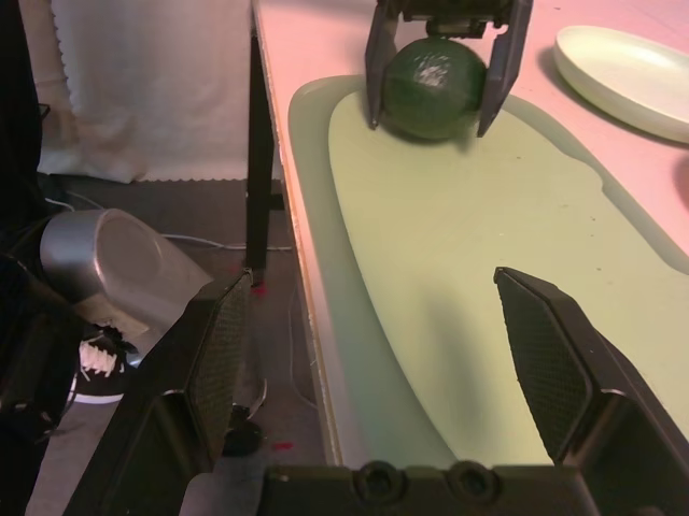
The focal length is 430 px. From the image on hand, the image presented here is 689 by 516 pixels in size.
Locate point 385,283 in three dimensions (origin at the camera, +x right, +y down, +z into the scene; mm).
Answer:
(22, 12, 194)

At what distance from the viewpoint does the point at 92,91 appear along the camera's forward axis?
1.027 meters

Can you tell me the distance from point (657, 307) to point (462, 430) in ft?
0.429

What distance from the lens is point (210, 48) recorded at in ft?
3.320

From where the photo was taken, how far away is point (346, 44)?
34.8 centimetres

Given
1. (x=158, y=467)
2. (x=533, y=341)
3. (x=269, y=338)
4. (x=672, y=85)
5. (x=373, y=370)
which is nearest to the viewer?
(x=158, y=467)

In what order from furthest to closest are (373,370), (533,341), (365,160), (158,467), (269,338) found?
(269,338)
(365,160)
(373,370)
(533,341)
(158,467)

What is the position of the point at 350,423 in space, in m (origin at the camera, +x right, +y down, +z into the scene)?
(0.004, 0.061, 0.154)

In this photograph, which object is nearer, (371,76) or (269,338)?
(371,76)

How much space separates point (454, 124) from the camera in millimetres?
254

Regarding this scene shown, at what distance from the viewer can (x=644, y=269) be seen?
0.225 m

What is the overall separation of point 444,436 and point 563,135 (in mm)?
249

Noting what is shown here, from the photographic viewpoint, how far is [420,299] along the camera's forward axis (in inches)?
7.53

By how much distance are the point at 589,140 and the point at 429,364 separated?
0.242 metres

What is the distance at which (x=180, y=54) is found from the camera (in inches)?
39.61

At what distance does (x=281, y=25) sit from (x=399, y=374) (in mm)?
315

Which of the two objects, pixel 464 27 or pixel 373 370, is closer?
pixel 373 370

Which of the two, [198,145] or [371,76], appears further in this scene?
[198,145]

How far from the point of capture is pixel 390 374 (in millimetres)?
167

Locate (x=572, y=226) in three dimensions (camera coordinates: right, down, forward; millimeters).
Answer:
(133, -18, 241)

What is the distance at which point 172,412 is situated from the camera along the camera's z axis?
0.262 ft

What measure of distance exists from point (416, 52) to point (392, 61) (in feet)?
0.060

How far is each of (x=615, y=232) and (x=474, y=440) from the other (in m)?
0.161
